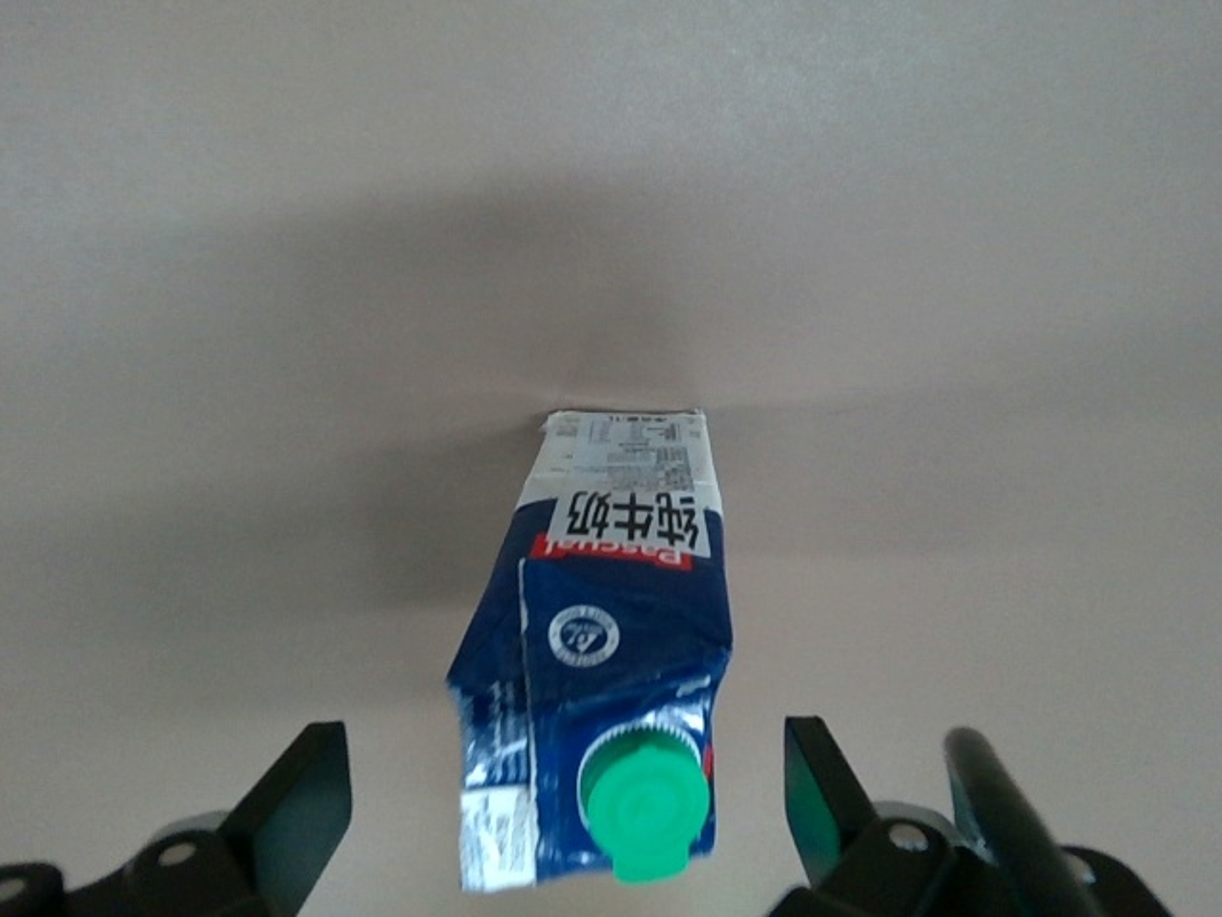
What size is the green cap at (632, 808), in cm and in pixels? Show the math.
Physical size ≈ 3.0 cm
Edge pixels: (586, 821), (710, 788)
Size in the image = sqrt((710 - 586)^2 + (821 - 788)^2) = 128 px
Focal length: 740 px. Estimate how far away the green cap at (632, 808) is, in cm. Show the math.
Depth = focal length * physical size / size in the image = 740 * 3.0 / 128 = 17.3 cm
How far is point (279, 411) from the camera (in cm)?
35.6
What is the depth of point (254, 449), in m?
0.364
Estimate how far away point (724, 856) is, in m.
0.472
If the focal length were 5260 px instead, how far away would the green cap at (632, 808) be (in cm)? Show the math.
Depth = focal length * physical size / size in the image = 5260 * 3.0 / 128 = 123.3 cm
